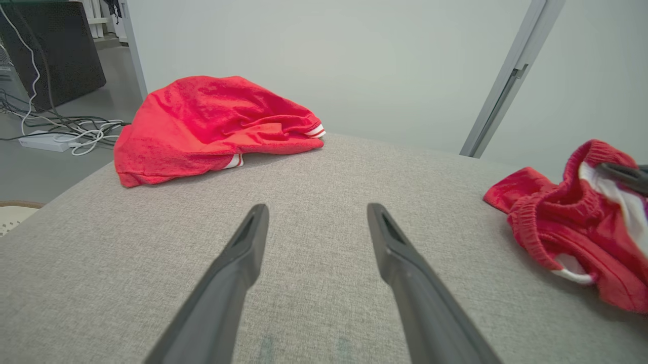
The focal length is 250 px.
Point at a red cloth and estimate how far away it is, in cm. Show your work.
Pixel: (210, 119)
Edges: (116, 142), (296, 103)
Size in the image = √((296 - 116)² + (142 - 103)²) = 184 px
True size ≈ 22.5 cm
Distance = focal length · true size / size in the image = 250 · 22.5 / 184 = 30.6 cm
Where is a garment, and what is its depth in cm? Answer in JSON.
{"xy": [577, 219], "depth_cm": 20.4}
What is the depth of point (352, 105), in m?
0.696
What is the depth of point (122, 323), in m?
0.158
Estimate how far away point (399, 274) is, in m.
0.074
